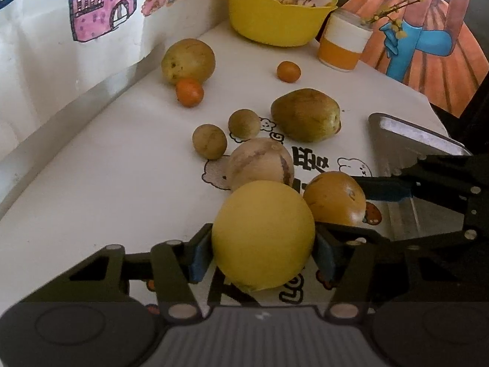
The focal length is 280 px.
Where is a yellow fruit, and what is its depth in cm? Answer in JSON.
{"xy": [264, 227], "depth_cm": 11.9}
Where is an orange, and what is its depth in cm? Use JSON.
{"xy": [189, 91], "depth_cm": 25.1}
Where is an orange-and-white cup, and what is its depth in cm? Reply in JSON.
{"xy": [344, 39], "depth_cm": 42.8}
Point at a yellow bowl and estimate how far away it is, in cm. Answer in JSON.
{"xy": [257, 17], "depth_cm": 39.5}
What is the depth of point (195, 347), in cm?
4.6
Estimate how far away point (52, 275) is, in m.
0.112
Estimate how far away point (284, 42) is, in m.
0.438
